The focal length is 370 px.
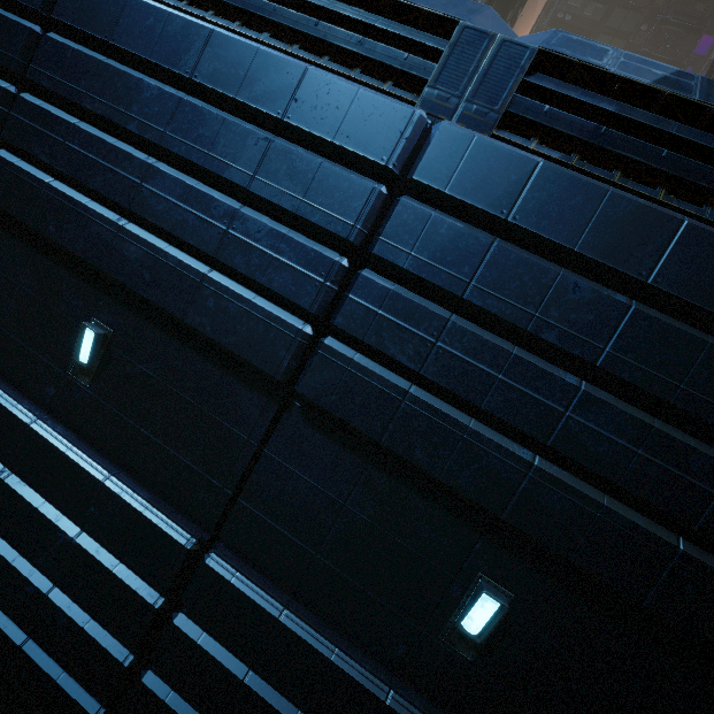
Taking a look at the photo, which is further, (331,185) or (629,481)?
(331,185)

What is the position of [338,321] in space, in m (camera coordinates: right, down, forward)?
(-0.21, -0.42, 4.36)

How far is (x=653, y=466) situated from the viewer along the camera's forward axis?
3.58 m

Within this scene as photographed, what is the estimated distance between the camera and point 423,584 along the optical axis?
14.0ft

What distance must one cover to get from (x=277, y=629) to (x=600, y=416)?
4421mm

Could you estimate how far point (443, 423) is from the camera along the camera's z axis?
4.05 meters

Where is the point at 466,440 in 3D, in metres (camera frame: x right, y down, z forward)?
(1.19, 0.92, 3.99)

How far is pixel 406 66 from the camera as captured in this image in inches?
185

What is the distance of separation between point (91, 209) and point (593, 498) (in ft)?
23.7

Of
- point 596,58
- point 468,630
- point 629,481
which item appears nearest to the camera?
point 629,481

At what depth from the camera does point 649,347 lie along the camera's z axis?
362 centimetres

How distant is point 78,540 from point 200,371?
2.94 m

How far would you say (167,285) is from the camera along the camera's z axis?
490 cm

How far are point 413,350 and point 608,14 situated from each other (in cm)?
5694

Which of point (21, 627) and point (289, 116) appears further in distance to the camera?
point (21, 627)

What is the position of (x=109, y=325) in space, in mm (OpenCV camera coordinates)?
(-3563, -446, 5356)

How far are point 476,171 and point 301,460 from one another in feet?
12.9

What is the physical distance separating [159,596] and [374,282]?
196 inches

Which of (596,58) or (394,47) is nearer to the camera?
(596,58)

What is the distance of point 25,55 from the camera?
5.62 meters

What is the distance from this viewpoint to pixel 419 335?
414 cm

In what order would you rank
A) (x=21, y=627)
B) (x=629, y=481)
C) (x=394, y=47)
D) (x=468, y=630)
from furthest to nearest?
(x=21, y=627)
(x=394, y=47)
(x=468, y=630)
(x=629, y=481)

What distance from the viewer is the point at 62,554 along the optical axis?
5.17 metres
